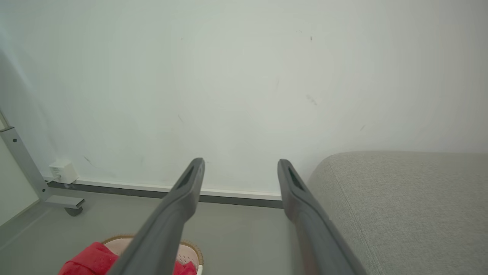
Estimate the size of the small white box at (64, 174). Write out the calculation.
Real size ~ 11.5 cm
Edge pixels: (57, 160), (69, 183)
Apparent size = sqrt((69 - 57)**2 + (183 - 160)**2) = 26 px
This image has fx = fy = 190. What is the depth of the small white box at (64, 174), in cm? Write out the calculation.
Depth = focal length * real size / apparent size = 190 * 11.5 / 26 = 84.0 cm
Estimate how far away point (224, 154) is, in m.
0.680
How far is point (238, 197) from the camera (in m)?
0.747
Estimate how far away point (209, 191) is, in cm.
75.9
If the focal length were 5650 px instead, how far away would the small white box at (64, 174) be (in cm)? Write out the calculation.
Depth = focal length * real size / apparent size = 5650 * 11.5 / 26 = 2499.0 cm
